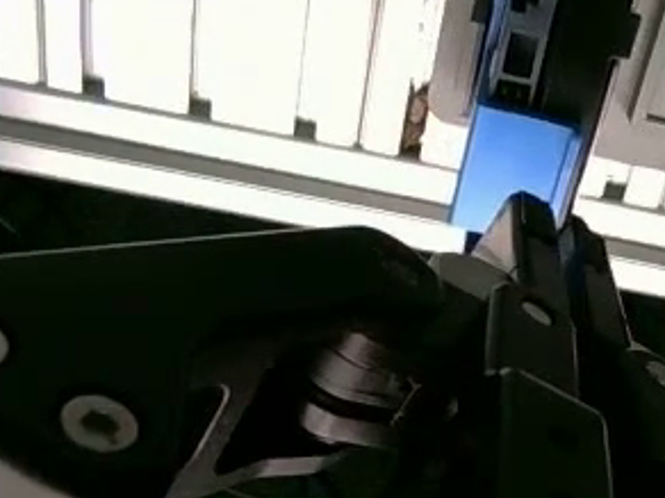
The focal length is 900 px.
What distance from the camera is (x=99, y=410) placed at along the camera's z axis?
0.08 metres

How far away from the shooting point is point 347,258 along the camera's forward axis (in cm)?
11.4

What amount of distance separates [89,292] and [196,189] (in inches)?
11.07

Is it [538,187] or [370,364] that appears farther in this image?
[538,187]

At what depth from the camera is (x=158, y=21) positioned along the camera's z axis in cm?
34.1

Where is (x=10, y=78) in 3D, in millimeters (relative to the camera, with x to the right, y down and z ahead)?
(-118, -62, 362)

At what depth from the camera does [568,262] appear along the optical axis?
0.491 feet

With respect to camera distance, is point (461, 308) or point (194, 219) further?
point (194, 219)

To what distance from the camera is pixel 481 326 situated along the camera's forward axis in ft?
0.38

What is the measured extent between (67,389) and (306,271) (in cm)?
3.7

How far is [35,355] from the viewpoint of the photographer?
79 millimetres

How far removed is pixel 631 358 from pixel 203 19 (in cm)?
25.2

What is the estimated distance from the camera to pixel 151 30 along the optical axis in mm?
343

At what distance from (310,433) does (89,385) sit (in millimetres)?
38

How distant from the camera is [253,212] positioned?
368mm

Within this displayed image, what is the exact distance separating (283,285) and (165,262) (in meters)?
0.01

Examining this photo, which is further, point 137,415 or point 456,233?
point 456,233

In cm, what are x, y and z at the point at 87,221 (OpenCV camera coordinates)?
(-34.3, -3.6, 135.9)

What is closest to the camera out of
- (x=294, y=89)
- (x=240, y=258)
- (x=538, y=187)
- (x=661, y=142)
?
(x=240, y=258)

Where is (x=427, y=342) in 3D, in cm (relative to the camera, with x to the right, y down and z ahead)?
(1.2, 1.2, 11.1)

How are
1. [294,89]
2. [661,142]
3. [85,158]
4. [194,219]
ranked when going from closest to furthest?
[661,142] < [294,89] < [85,158] < [194,219]

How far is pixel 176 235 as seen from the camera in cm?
134.2

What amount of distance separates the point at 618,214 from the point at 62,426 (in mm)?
301
